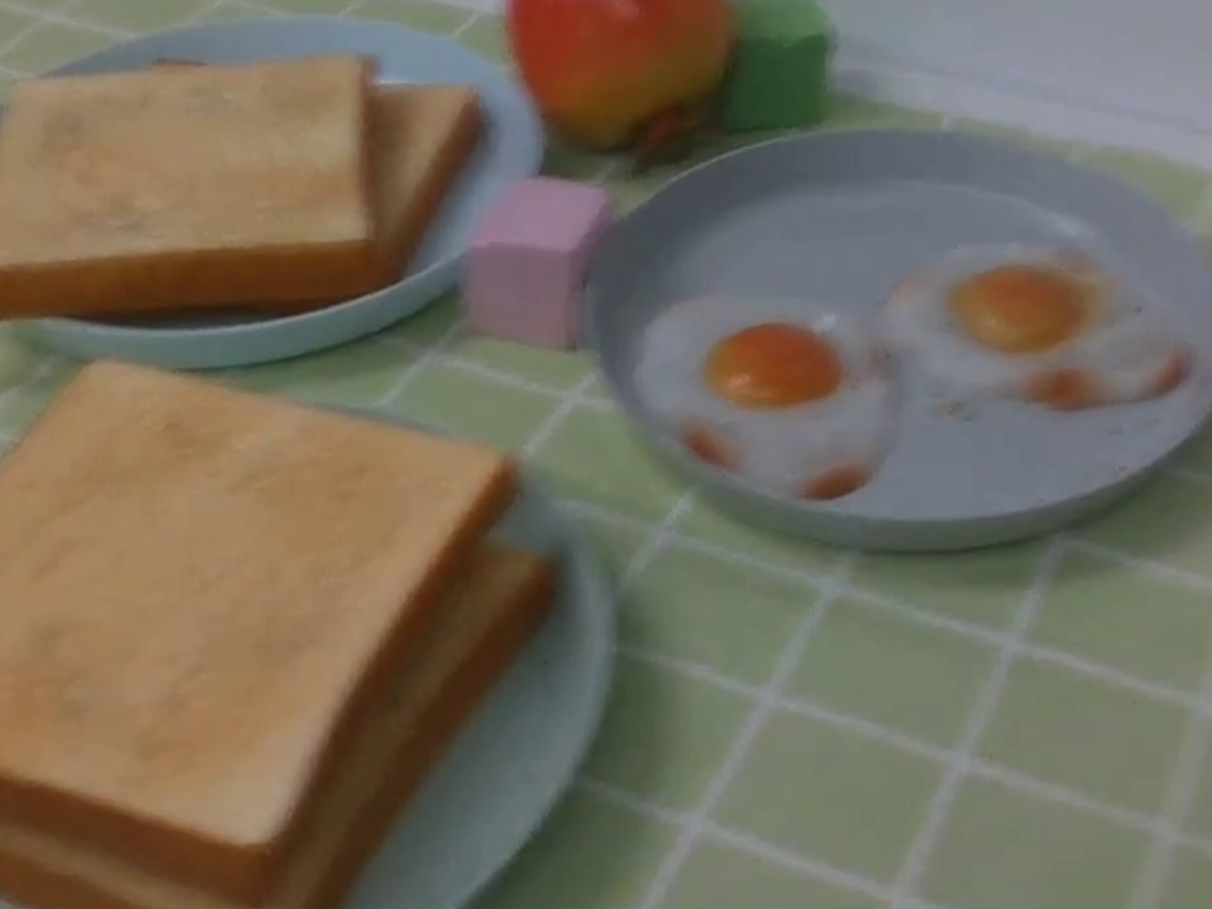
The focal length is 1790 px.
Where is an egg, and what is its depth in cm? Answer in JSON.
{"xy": [761, 373], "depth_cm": 50.2}
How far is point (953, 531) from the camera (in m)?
0.45
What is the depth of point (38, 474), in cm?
41.7
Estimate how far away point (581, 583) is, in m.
0.43
